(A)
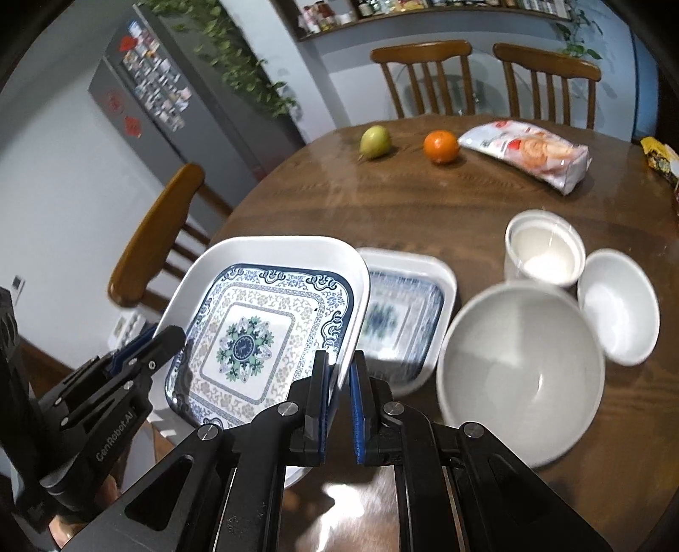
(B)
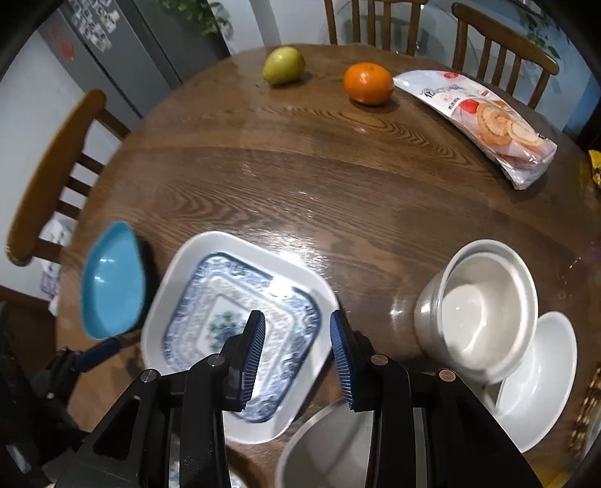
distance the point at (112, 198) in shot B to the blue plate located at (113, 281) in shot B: 6 inches
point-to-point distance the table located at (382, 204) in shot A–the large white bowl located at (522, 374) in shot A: 12 inches
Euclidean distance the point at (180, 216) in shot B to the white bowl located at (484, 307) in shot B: 12 inches
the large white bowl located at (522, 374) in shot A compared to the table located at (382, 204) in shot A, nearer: The large white bowl
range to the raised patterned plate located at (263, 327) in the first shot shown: 6 inches
